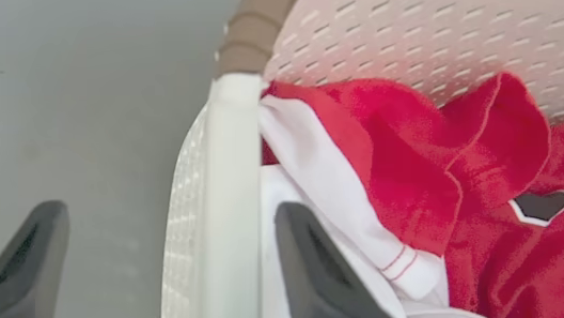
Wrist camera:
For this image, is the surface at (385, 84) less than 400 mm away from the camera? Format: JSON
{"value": true}
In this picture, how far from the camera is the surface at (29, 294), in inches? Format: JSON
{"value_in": 3.0}
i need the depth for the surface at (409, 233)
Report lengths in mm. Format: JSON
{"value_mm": 208}
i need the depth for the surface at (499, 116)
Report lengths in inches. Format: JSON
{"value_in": 9.1}
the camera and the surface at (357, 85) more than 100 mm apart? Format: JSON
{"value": true}
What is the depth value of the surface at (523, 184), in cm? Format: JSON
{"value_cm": 23.4}
